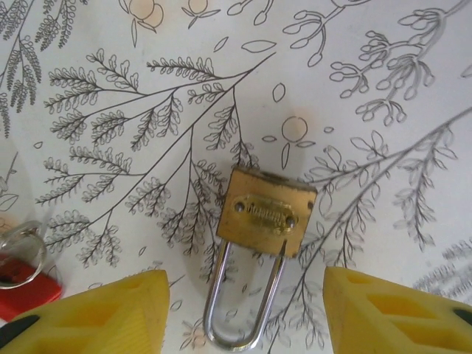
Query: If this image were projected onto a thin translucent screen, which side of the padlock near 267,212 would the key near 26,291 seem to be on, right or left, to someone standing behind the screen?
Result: Right.
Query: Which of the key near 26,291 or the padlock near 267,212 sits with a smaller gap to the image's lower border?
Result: The key.
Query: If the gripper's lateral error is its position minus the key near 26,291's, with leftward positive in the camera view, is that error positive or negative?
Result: Negative.
